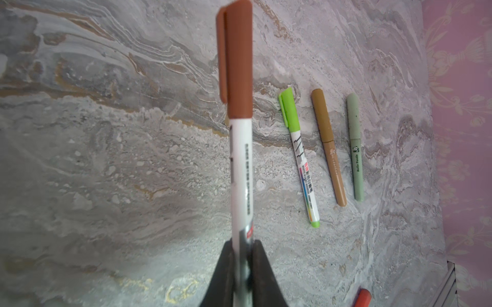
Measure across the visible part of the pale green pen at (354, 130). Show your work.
Real size ≈ 13.9 cm
Opposite edges: (352, 93), (359, 201)
Size in the image = √((359 − 352)² + (201 − 93)²) = 108 px
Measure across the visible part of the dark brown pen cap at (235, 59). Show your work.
Real size ≈ 1.3 cm
Opposite edges: (218, 59), (252, 59)
Size in the image = 252 − 218 = 34 px
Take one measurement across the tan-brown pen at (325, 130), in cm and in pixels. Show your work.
Real size ≈ 13.7 cm
Opposite edges: (315, 89), (344, 206)
Size in the image = √((344 − 315)² + (206 − 89)²) = 121 px
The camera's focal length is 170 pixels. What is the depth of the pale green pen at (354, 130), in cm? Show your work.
Depth = focal length × real size / size in the image = 170 × 13.9 / 108 = 21.9 cm
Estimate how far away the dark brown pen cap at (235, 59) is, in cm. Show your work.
Depth = focal length × real size / size in the image = 170 × 1.3 / 34 = 6.5 cm
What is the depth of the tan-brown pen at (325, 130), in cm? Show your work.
Depth = focal length × real size / size in the image = 170 × 13.7 / 121 = 19.2 cm
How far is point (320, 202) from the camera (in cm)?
20.3
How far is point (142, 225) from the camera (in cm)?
11.2
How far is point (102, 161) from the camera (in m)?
0.103
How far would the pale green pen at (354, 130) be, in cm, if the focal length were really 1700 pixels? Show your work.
Depth = focal length × real size / size in the image = 1700 × 13.9 / 108 = 218.8 cm
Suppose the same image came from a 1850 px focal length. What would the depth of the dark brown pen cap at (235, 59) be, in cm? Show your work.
Depth = focal length × real size / size in the image = 1850 × 1.3 / 34 = 70.7 cm
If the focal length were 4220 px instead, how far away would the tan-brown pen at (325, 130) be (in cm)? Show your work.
Depth = focal length × real size / size in the image = 4220 × 13.7 / 121 = 477.8 cm
